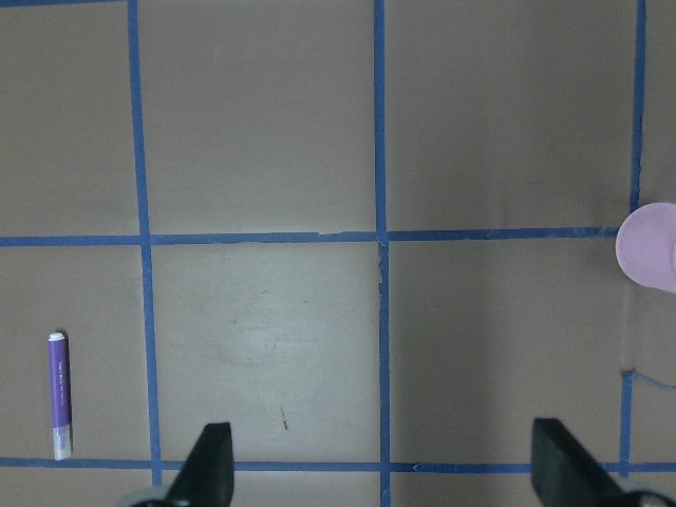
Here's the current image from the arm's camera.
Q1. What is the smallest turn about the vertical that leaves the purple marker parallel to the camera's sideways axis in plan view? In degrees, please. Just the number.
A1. 89

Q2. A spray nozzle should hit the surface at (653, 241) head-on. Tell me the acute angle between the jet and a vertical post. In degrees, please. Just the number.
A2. 85

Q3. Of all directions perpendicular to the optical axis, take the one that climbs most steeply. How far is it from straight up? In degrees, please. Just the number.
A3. 82

